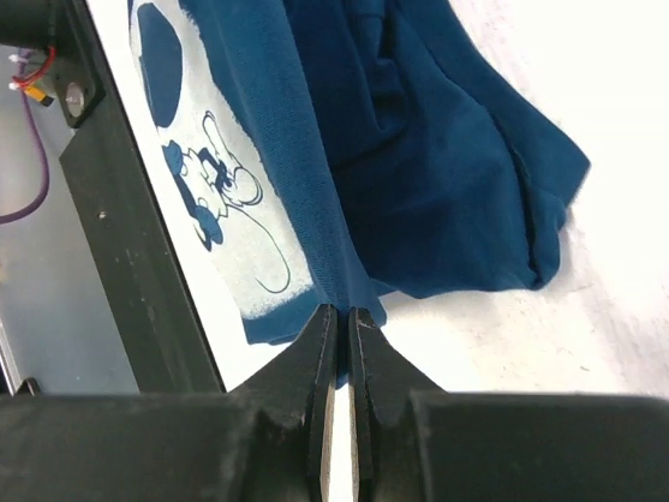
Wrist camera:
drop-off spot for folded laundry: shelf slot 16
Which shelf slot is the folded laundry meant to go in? Slot 16.
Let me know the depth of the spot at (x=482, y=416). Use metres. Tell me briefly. Seen from the camera, the spot at (x=482, y=416) lies at a depth of 0.032 m.
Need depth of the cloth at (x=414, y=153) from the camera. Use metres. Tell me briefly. The cloth at (x=414, y=153) lies at roughly 0.220 m from the camera.
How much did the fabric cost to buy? I can't tell that from a photo.
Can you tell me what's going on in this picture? A black gripper is pinching a piece of fabric with a cartoon drawing on a white patch, over a pale surface.
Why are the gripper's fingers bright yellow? They're actually black, not yellow.
